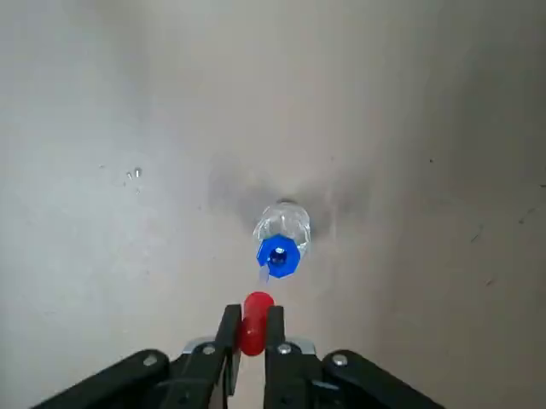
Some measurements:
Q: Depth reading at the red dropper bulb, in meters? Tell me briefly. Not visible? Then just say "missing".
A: Estimated at 0.14 meters.
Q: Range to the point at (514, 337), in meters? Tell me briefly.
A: 0.38 meters.
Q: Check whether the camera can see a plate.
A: no
